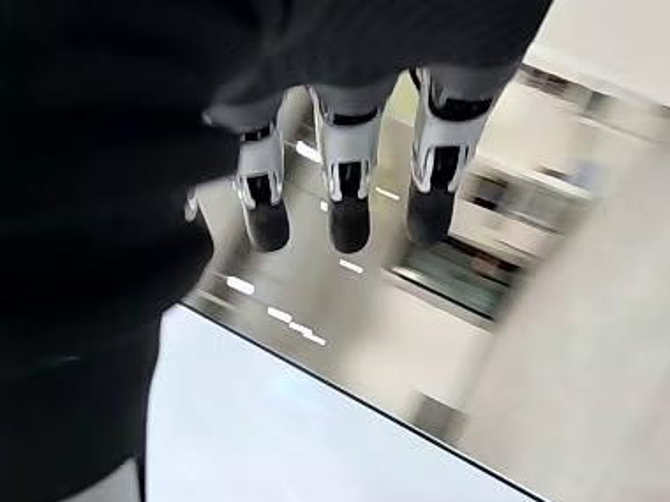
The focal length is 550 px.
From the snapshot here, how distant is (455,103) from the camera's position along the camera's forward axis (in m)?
0.135

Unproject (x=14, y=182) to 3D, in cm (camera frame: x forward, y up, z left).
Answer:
(4.7, 0.6, 2.7)

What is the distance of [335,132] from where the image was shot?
174mm

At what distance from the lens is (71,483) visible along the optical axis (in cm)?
5.8

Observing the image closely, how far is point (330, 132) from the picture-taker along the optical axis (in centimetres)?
17.6

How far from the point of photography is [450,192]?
0.611 feet

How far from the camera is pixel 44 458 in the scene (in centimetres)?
5.5

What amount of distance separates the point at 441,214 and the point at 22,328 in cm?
16.1

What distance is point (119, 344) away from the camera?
0.193 feet

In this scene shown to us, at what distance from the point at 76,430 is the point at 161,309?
0.017 metres

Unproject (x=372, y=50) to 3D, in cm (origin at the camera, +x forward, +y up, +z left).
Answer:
(8.9, 2.9, -0.5)

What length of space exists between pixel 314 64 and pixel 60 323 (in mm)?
57

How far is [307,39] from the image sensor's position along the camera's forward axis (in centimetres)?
8.2

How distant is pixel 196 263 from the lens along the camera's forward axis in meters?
0.070

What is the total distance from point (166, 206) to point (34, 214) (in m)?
0.014

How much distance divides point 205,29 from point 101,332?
0.031 metres

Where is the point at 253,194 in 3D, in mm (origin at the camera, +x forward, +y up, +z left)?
(190, 18, 28)
